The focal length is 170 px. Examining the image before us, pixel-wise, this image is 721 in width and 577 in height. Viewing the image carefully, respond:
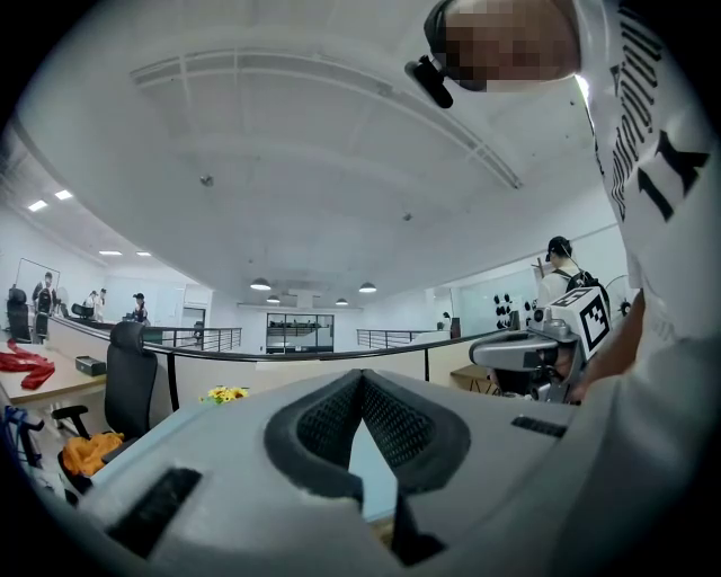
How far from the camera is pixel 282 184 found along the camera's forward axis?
103.15 inches

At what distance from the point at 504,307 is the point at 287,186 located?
5.980 meters

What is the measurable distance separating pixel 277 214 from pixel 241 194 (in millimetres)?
899

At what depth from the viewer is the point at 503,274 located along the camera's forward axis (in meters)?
3.862

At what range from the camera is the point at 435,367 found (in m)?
1.312

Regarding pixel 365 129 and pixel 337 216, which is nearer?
pixel 365 129

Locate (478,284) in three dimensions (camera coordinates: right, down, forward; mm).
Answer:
(3754, -34, 4716)

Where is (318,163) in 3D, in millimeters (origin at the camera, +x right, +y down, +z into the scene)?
(-655, -1937, 2310)

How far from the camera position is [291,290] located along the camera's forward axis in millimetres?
6741

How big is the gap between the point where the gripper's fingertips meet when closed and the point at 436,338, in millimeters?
3778

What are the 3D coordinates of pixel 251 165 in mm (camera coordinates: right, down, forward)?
(-1731, -1942, 2103)

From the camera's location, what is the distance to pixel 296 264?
5.770m

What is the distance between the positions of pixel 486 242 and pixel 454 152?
1.791m

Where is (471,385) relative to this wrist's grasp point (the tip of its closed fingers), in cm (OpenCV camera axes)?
(101.0, 86.2, 113.1)

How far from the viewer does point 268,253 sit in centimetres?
480.6

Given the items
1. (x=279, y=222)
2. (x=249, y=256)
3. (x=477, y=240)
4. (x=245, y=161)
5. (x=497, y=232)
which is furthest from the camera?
(x=249, y=256)

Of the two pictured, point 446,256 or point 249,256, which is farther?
point 249,256

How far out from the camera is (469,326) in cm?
482.4

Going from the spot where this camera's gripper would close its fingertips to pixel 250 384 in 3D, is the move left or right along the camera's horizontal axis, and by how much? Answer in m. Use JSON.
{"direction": "left", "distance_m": 0.642}

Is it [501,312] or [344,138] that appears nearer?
[344,138]

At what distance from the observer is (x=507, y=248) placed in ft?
8.019

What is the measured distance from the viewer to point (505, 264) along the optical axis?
2.506 m

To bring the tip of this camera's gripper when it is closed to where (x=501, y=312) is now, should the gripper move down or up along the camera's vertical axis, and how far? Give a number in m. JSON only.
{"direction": "down", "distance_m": 0.712}

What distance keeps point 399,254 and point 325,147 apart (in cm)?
383.5

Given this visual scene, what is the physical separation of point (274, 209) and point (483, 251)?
14.443ft

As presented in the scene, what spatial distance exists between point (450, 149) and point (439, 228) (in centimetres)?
211.1

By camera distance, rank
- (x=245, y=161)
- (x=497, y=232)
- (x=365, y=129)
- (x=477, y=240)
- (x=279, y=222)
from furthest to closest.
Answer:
(x=279, y=222), (x=477, y=240), (x=497, y=232), (x=245, y=161), (x=365, y=129)
